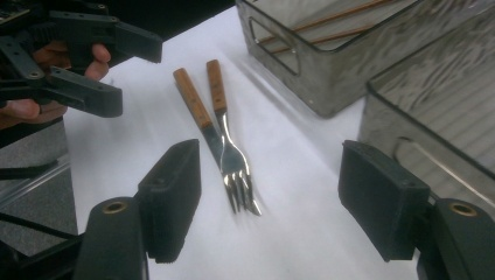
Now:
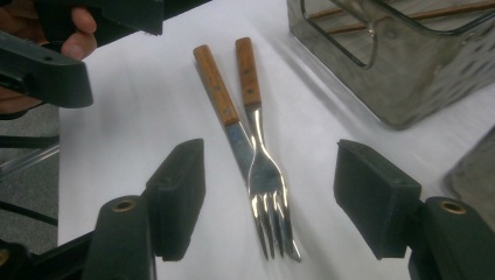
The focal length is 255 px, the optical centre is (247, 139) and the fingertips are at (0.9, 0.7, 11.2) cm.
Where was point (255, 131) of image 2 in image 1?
[224, 129]
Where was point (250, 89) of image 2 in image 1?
[218, 98]
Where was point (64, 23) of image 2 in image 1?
[86, 55]
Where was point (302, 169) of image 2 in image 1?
[260, 153]
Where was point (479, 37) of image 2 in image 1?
[357, 52]
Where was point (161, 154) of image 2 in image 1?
[155, 155]
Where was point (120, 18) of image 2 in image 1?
[130, 51]
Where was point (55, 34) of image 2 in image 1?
[79, 62]
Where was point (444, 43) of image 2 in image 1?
[331, 58]
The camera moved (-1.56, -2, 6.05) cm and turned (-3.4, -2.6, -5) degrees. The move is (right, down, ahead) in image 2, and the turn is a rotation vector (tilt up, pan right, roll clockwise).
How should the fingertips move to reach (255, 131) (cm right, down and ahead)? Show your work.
In image 1: (224, 129)
Lens distortion: small
Corrected for the turn = (224, 129) rotated by (3.4, 2.6, 5) degrees = (237, 112)
Parallax in y = 112 − 131 = -19 px
Pixels from centre = 112 − 139 = -27 px
Depth = (focal length × move down − pixels from centre × move ahead) / parallax = (255 × (-2) − (-27) × 6.05) / (-19) = (-510 − (-163.35)) / (-19) = -346.65 / (-19) = 18.2 cm
Right of the camera = (x − centre x) × depth / focal length = (255 − 247) × 18.2 / 255 = 0.6 cm
Down from the camera = (y − centre y) × depth / focal length = (131 − 139) × 18.2 / 255 = -0.6 cm
Offset = (right, down, depth) − fingertips = (0.6, -0.6, 18.2) − (0.9, 0.7, 11.2) = (-0.3, -1.3, 7.0) cm
Would closing now pinch that exact spot? no
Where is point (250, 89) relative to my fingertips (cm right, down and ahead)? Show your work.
In image 1: (218, 98)
Lens distortion: small
Corrected for the turn = (218, 98) rotated by (3.4, 2.6, 5) degrees = (234, 81)
Parallax in x = 234 − 250 = -16 px
Pixels from centre = 234 − 247 = -13 px
Depth = (focal length × move right − pixels from centre × move ahead) / parallax = (255 × (-1.56) − (-13) × 6.05) / (-16) = (-397.8 − (-78.65)) / (-16) = -319.15 / (-16) = 19.9 cm
Right of the camera = (x − centre x) × depth / focal length = (250 − 247) × 19.9 / 255 = 0.2 cm
Down from the camera = (y − centre y) × depth / focal length = (89 − 139) × 19.9 / 255 = -3.9 cm
Offset = (right, down, depth) − fingertips = (0.2, -3.9, 19.9) − (0.9, 0.7, 11.2) = (-0.7, -4.6, 8.7) cm
Would closing now pinch that exact spot? no
